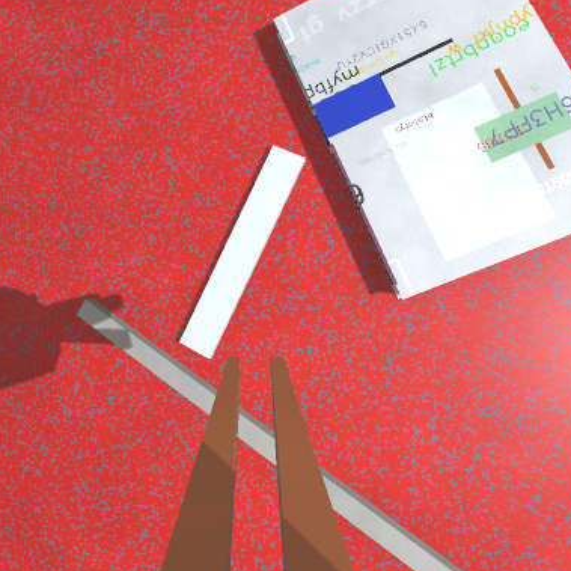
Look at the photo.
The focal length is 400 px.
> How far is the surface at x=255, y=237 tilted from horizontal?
1 deg.
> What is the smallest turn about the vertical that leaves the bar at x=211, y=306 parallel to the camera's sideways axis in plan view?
64 deg.
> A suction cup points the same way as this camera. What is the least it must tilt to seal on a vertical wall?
83 deg.
